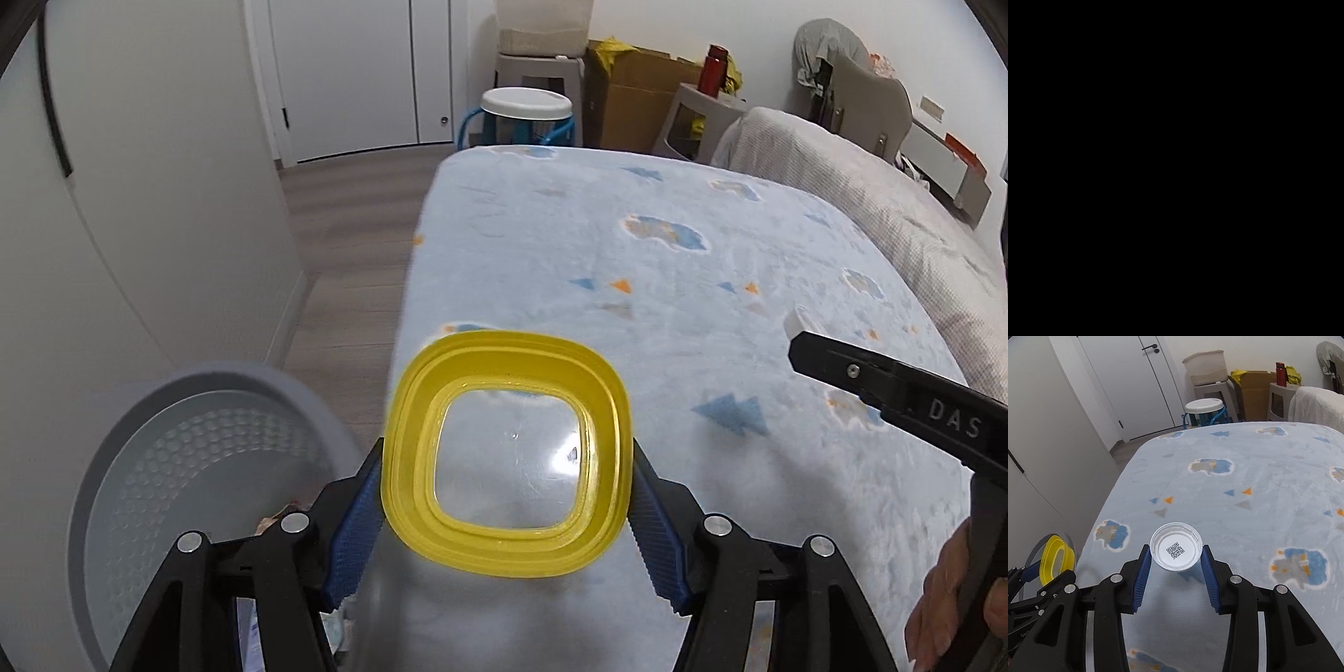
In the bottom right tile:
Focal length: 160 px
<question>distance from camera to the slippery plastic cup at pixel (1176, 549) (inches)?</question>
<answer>4.8</answer>
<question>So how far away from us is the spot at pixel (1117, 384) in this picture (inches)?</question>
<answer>50.9</answer>
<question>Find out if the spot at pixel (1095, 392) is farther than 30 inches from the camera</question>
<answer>Yep.</answer>
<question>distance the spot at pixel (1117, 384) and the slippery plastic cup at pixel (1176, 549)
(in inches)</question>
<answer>75.1</answer>
